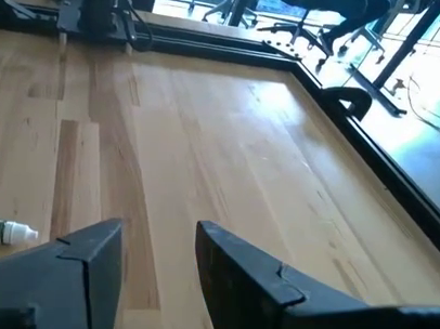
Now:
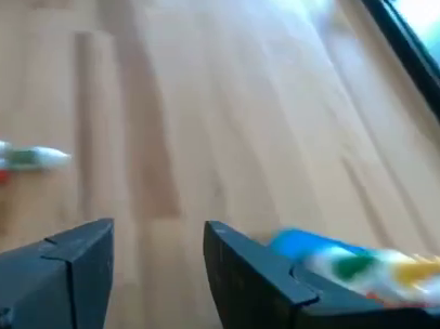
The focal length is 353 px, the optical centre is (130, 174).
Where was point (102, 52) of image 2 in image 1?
[87, 139]
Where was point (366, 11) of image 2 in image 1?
[337, 128]
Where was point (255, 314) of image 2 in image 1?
on the gripper
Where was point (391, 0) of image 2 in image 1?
[358, 122]
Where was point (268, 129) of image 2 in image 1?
[250, 223]
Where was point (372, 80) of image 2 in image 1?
[349, 185]
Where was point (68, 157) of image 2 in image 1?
[38, 235]
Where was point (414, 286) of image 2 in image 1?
out of view
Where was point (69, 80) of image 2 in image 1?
[51, 162]
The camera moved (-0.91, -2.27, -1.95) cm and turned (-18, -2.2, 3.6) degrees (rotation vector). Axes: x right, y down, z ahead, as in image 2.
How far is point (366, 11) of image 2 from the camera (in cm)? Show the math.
In image 1: (337, 128)
Lens distortion: small
With the camera's turn undone = (337, 128) rotated by (18, 2.2, -3.6) degrees = (372, -13)
Parallax in y = -13 - 11 = -24 px
Pixels from centre = -13 - 174 = -187 px
Depth = (focal length * move down - pixels from centre * move ahead) / parallax = (353 * (-2.27) - (-187) * (-1.95)) / (-24) = (-801.31 - 364.65) / (-24) = -1165.96 / (-24) = 48.6 cm
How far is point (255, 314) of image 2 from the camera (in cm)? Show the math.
In image 1: it moves with the camera, so can't triangulate
Depth by eye ≈ 7.2 cm
